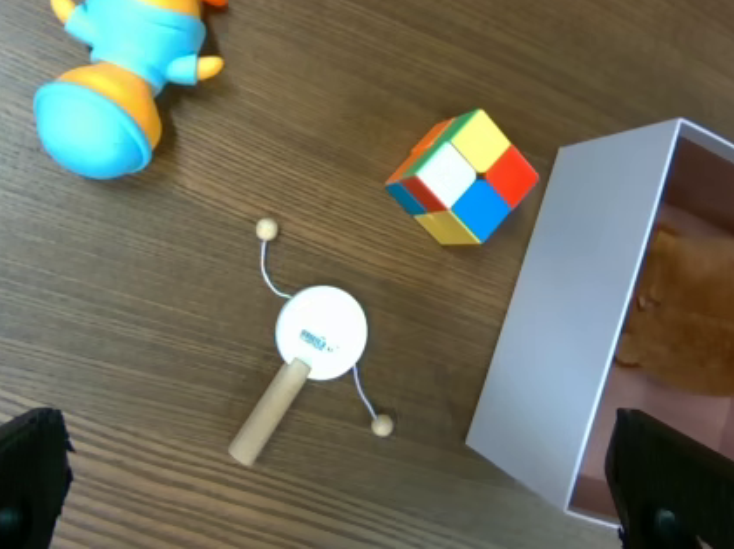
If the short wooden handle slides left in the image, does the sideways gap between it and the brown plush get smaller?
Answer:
no
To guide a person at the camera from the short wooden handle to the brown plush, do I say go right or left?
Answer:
right
